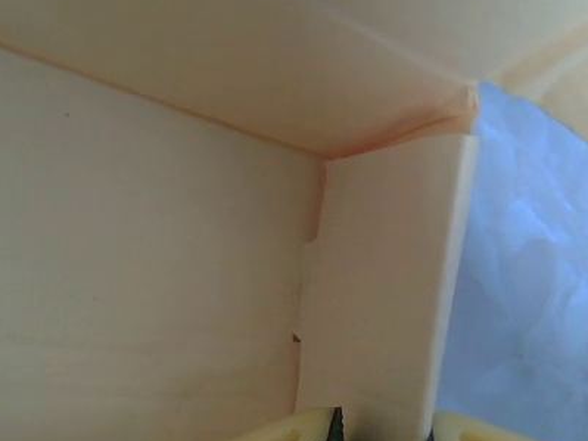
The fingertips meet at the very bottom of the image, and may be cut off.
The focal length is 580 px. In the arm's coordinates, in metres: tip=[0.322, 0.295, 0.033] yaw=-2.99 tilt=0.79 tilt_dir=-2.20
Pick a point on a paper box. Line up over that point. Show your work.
Paper box: at (391, 301)
Spot straight below the gripper: (380, 437)
Offset right in the picture: about -0.002 m
Offset up in the picture: about 0.023 m
Picture right, in the arm's axes = (cos(yaw), sin(yaw)) = (cos(-2.99), sin(-2.99)) = (-0.989, -0.151)
Picture up, in the arm's axes = (-sin(yaw), cos(yaw)) = (0.151, -0.989)
Move = offset right * picture right + offset up * picture up = -0.002 * (-0.989, -0.151) + 0.023 * (0.151, -0.989) = (0.005, -0.022) m
New position = tip + move = (0.322, 0.295) + (0.005, -0.022) = (0.327, 0.273) m
Distance to move = sqrt(0.005^2 + (-0.022)^2) = 0.023 m
Lined up before moving (within 0.02 m)? 0.023 >= 0.02, so no
